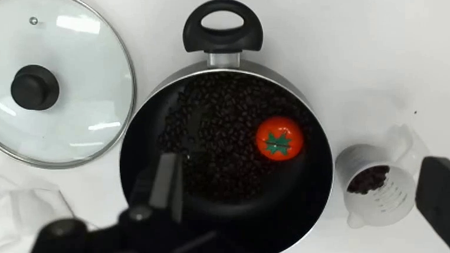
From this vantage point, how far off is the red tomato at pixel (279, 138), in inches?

About 21.4 in.

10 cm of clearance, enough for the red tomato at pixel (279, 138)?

Yes

